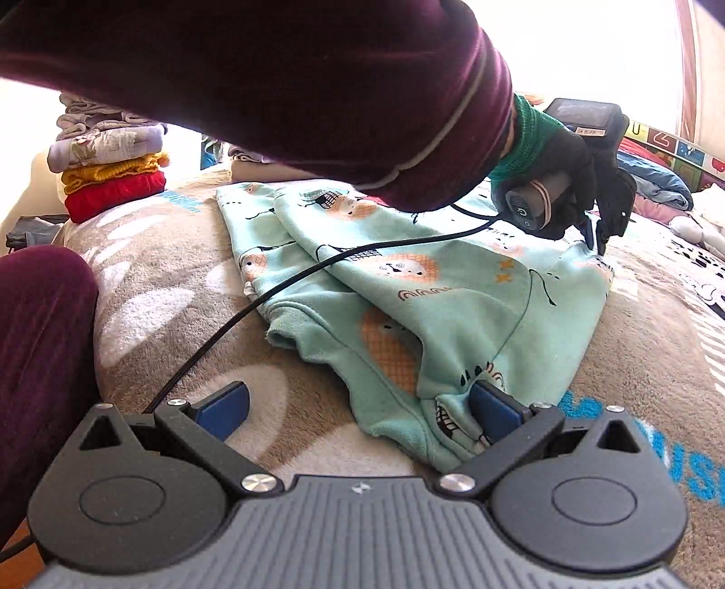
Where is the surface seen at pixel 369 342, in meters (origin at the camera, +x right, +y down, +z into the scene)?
(0.006, 0.020, 0.181)

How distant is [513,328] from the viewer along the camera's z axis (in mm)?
191

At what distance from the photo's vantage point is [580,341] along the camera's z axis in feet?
0.612

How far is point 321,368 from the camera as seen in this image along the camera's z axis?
175 mm

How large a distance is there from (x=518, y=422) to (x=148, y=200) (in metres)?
0.598

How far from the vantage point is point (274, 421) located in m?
0.147

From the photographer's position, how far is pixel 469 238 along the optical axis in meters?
0.324

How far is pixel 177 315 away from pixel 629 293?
414mm

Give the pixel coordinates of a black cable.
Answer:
(272,290)

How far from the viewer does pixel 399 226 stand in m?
0.304

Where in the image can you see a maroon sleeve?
(272, 91)

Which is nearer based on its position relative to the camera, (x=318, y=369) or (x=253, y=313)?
(x=318, y=369)

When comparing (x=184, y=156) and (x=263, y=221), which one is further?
(x=184, y=156)

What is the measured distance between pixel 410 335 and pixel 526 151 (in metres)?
0.162

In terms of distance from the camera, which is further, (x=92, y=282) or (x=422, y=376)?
(x=92, y=282)

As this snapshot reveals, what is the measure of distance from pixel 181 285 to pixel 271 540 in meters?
0.241

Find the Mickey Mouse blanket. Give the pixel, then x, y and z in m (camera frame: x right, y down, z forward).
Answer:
(190, 272), at (-0.140, -0.028, 0.257)

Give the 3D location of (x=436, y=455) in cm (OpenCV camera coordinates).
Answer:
(3.2, 6.1, 12.6)

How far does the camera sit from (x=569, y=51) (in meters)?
1.181

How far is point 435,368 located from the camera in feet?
0.490
